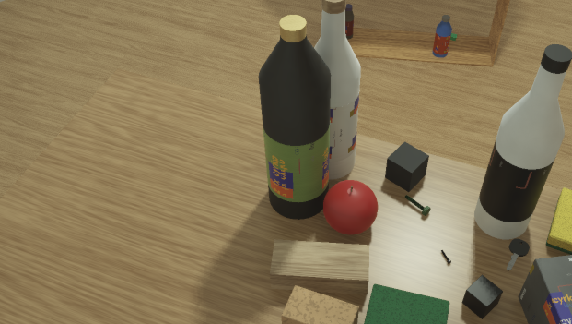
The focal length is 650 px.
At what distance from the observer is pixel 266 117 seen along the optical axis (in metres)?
0.808

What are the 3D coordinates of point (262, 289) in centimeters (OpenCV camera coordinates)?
(-3.0, 16.7, 86.1)

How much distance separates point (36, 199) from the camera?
38.45 inches

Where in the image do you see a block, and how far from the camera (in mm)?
(482, 296), 804 mm

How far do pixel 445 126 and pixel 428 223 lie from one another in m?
1.395

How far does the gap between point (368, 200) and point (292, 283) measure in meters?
0.150

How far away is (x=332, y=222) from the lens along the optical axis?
0.882m

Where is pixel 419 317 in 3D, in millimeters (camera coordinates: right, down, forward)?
(164, 189, 791)

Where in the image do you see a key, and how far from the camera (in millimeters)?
(517, 251), 880 millimeters

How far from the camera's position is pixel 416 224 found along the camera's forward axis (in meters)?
0.920

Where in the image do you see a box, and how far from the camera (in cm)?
[320, 318], 78.3 cm

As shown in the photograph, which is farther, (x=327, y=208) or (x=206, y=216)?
(x=206, y=216)

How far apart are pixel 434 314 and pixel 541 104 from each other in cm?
28.2

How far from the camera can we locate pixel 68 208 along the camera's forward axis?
964mm

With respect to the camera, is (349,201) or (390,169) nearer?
(349,201)

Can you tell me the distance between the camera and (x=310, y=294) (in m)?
0.806

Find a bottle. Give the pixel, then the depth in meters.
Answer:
[296, 122], 0.787 meters

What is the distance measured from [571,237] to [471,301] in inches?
6.95

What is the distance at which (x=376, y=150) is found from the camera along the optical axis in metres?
1.018

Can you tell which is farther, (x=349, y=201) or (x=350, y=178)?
(x=350, y=178)

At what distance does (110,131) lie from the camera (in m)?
1.065
